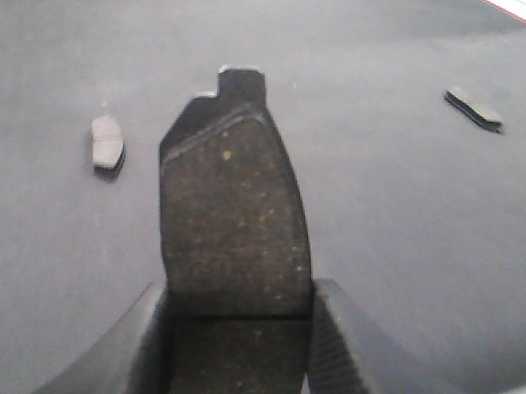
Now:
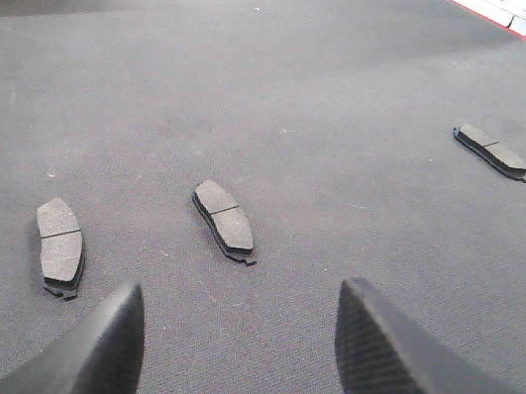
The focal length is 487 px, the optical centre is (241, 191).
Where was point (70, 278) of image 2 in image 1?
[113, 166]
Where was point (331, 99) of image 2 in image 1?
[340, 65]
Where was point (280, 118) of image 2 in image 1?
[293, 76]
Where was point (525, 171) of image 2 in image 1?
[500, 124]
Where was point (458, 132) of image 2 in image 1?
[447, 93]
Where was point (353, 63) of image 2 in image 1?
[366, 40]
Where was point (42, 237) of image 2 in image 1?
[94, 139]
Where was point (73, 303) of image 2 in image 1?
[114, 184]
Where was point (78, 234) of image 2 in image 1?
[121, 138]
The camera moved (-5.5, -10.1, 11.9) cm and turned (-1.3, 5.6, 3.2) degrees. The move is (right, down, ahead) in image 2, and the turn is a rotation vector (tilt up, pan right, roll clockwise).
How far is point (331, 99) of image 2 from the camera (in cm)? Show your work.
In image 1: (340, 65)
Lens distortion: small
Without the rotation = (340, 65) rotated by (1.3, -5.6, -3.2) degrees = (284, 51)
Shift in y = 51 - 99 = -48 px
Pixels from centre = 51 - 191 = -140 px
Depth = (focal length * move down - pixels from centre * move ahead) / shift = (487 * (-10.1) - (-140) * 11.9) / (-48) = (-4918.7 - (-1666)) / (-48) = -3252.7 / (-48) = 67.8 cm
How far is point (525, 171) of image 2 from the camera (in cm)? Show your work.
In image 1: (500, 124)
Lens distortion: small
Without the rotation = (500, 124) rotated by (1.3, -5.6, -3.2) degrees = (438, 103)
Shift in x = 438 - 525 = -87 px
Pixels from centre = 438 - 241 = 197 px
Depth = (focal length * move right - pixels from centre * move ahead) / shift = (487 * (-5.5) - 197 * 11.9) / (-87) = (-2678.5 - 2344.3) / (-87) = -5022.8 / (-87) = 57.7 cm
